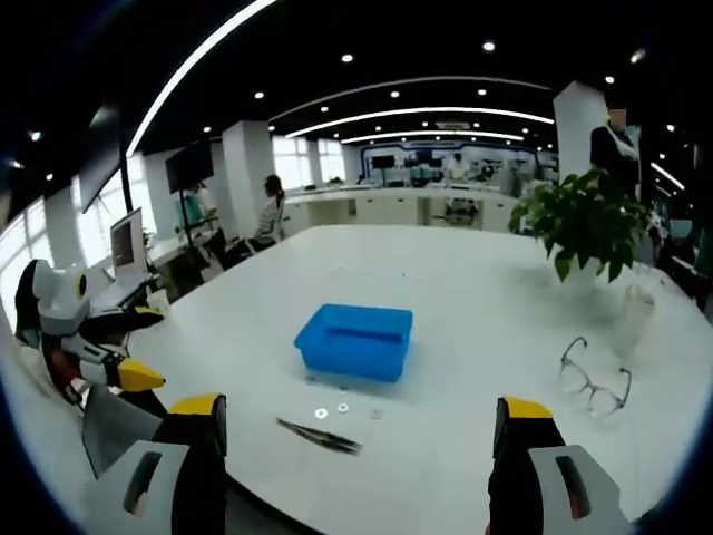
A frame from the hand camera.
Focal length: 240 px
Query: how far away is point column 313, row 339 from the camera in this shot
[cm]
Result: 39.3 cm
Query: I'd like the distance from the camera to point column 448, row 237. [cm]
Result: 91.2 cm
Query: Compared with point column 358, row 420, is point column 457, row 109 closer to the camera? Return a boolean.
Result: false
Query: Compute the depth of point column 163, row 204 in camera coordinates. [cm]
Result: 296.0 cm
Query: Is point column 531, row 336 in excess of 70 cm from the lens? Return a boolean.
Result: false
